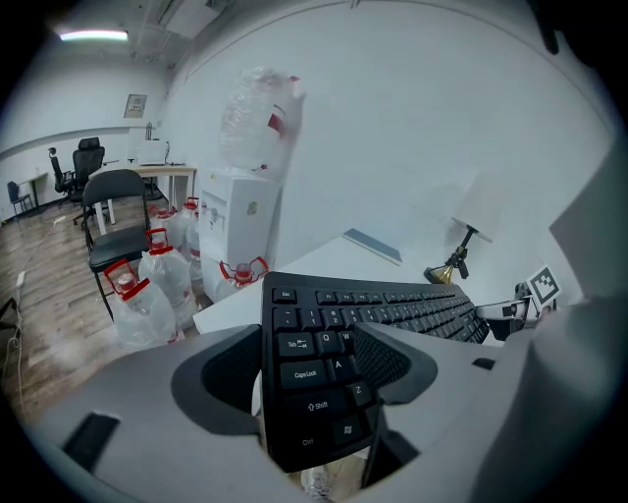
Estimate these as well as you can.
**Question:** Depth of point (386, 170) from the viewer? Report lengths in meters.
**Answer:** The camera is 0.489 m from point (386, 170).

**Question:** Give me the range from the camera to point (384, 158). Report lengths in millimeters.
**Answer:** Looks like 479 mm.

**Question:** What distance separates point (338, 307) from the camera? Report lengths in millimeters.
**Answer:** 109 mm.

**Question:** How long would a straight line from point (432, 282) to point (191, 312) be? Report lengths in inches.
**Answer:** I'd say 42.8 in.

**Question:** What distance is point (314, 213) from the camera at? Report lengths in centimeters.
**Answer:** Roughly 68.2 cm from the viewpoint.

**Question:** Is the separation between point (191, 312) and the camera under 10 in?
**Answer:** Nope.

